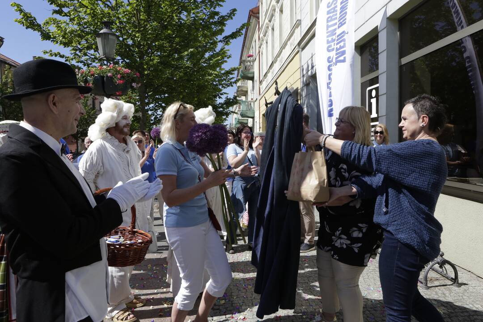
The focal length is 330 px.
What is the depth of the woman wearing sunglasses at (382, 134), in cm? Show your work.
Endpoints: (380, 123), (380, 145)
Actual span ≈ 35.1 cm
Apparent span = 145 − 123 = 22 px
Distance from the camera = focal length × actual span ÷ apparent span = 330 × 35.1 ÷ 22 = 526.5 cm
